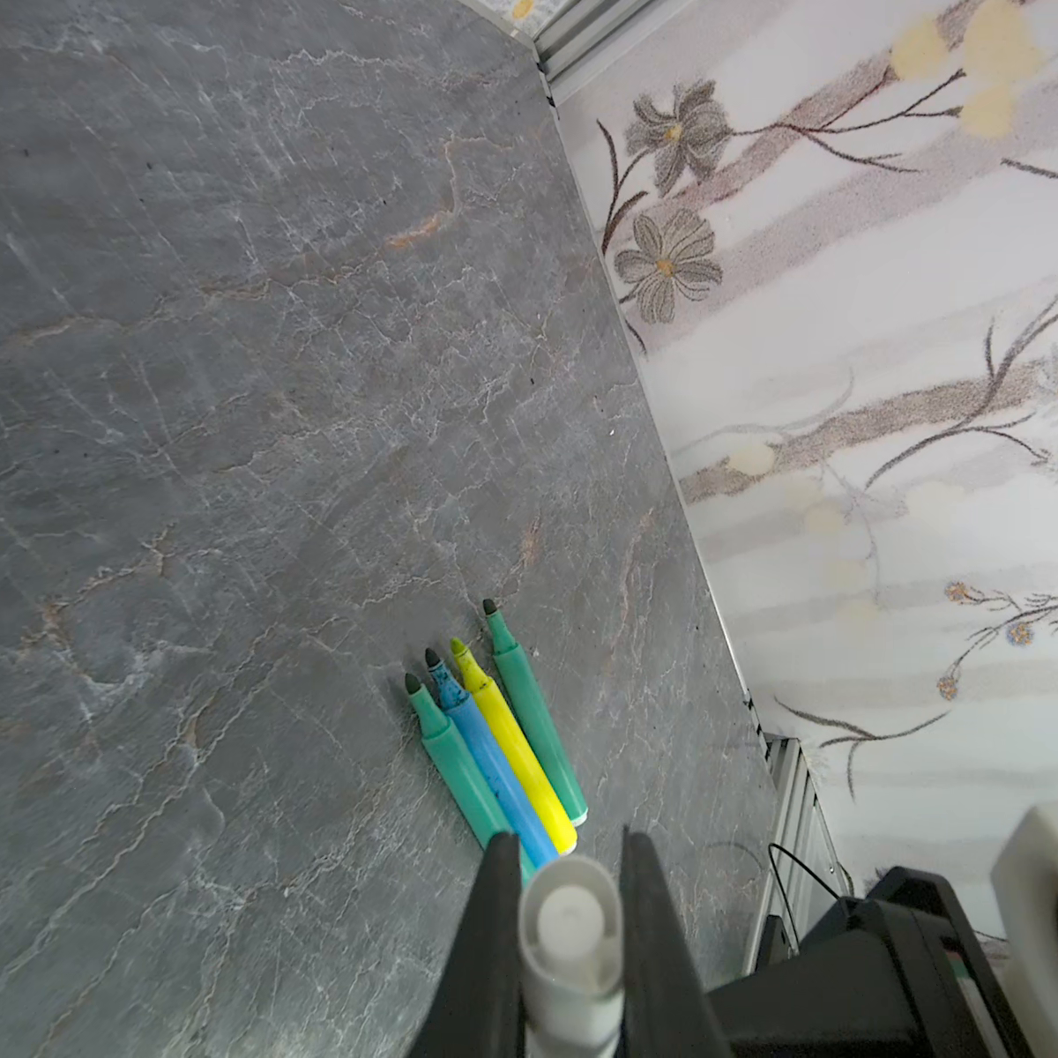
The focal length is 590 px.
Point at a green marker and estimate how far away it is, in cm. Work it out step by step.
Pixel: (528, 703)
Edges: (486, 599), (576, 824)
Size in the image = √((576 - 486)² + (824 - 599)²) = 242 px
True size ≈ 11.8 cm
Depth = focal length × true size / size in the image = 590 × 11.8 / 242 = 28.8 cm
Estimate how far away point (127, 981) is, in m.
0.157
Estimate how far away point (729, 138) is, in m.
0.540
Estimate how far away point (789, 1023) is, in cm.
12.3
